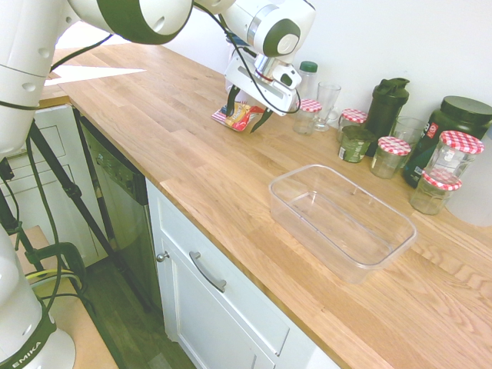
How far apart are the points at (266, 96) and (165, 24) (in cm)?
51.3
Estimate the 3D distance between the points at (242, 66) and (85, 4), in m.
0.525
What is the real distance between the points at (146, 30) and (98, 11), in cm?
4.9
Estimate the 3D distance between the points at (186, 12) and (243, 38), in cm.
37.8
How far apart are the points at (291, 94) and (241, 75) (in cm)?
14.4
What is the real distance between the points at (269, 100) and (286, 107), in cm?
5.0
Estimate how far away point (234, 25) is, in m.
0.644
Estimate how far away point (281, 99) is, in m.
0.773
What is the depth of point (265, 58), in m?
0.717
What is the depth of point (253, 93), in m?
0.795
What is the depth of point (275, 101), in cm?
78.1
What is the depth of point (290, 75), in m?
0.731
